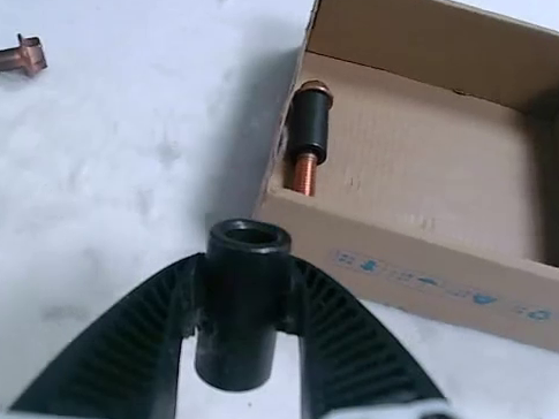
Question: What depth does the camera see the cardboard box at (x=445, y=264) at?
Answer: 17.3 cm

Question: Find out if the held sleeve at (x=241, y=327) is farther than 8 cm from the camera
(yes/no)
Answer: yes

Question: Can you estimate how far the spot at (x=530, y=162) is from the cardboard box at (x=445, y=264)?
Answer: 11.6 cm

